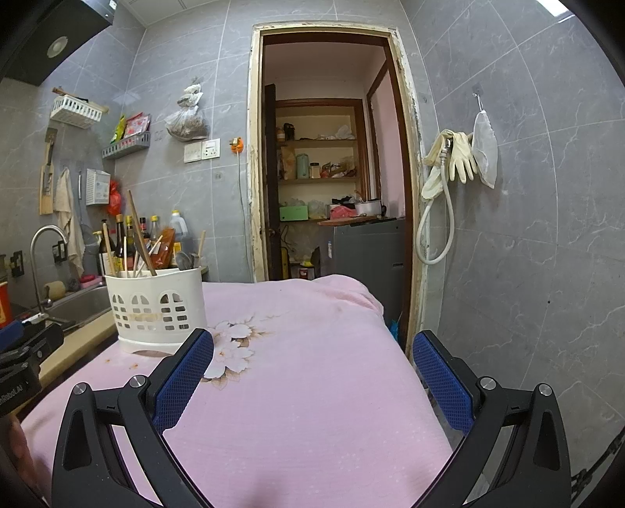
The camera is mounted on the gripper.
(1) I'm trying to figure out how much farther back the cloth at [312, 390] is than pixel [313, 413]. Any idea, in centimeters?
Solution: 3.6 centimeters
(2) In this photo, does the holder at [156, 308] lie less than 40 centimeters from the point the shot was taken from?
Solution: yes
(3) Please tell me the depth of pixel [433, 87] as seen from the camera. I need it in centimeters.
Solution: 80.3 centimeters
